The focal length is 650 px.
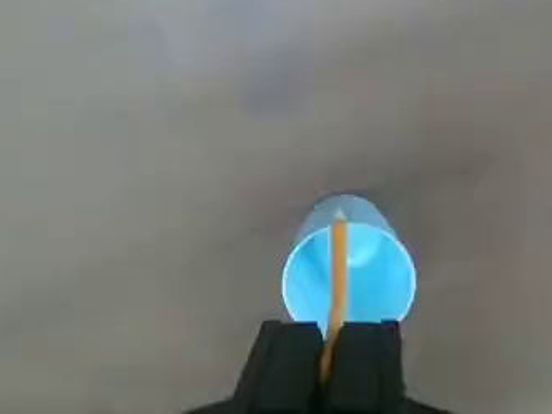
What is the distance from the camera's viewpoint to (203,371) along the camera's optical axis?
48.6 centimetres

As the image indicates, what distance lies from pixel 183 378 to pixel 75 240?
12.6cm

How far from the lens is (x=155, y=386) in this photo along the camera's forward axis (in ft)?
1.613

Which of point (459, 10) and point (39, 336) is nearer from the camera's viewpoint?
point (459, 10)

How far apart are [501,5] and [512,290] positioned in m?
0.202

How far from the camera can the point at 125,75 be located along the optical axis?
1.374 feet

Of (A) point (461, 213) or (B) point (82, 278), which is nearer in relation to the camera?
(A) point (461, 213)

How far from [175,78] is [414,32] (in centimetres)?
15.6

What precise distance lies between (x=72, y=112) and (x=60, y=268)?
10.9 cm

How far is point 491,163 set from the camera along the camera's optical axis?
0.422 m

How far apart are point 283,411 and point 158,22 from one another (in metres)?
0.337

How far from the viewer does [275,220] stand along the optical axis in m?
0.444

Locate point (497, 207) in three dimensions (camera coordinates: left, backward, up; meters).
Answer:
(-0.154, -0.432, 0.000)

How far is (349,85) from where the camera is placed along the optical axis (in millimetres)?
412

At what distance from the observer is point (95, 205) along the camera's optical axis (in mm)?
449

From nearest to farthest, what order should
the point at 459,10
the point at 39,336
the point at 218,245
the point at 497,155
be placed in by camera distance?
the point at 459,10, the point at 497,155, the point at 218,245, the point at 39,336

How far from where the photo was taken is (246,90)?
417 mm

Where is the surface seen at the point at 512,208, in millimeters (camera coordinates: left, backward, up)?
(-165, -432, -2)

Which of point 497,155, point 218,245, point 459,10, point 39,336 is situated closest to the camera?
point 459,10

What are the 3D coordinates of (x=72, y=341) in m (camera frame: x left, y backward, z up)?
(0.139, -0.483, -0.093)

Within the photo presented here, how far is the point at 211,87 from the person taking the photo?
0.418 meters

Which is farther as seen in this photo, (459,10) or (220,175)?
(220,175)

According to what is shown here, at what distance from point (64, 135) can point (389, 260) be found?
224mm
